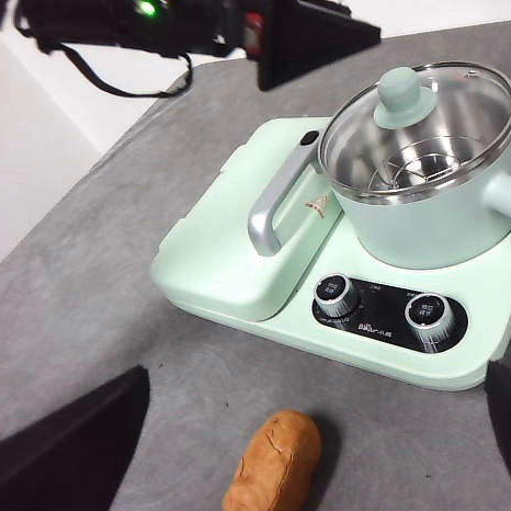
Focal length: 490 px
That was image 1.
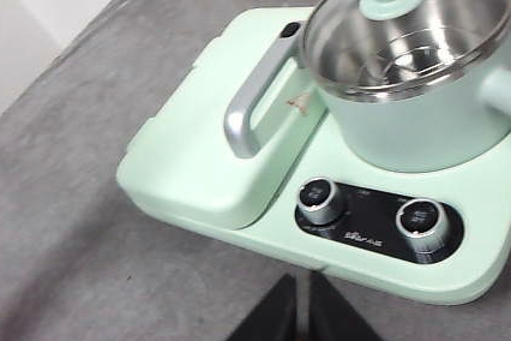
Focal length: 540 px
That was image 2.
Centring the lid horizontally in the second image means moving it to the left.
